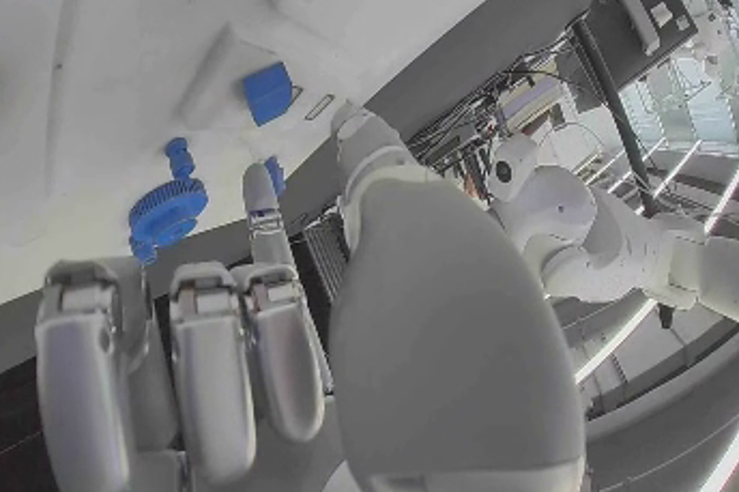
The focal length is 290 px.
Next, the distance between the gear at (x=160, y=226) and the small block at (x=265, y=93). A rough figure will do. Answer in a sentence. The gear at (x=160, y=226) and the small block at (x=265, y=93) are 5 in apart.
How much is the width of the small block at (x=265, y=93)? A rough figure will do. Answer in a sentence. In reality, the small block at (x=265, y=93) is 1 in wide.
Could you estimate how far the gear at (x=160, y=226) is from the camera? A rough figure will do. Answer in a sentence. The depth of the gear at (x=160, y=226) is 7 in.
How much distance separates the camera from the small block at (x=265, y=93)? A rough figure will do. Answer in a sentence. From the viewpoint of this photo, the small block at (x=265, y=93) is 5 in away.
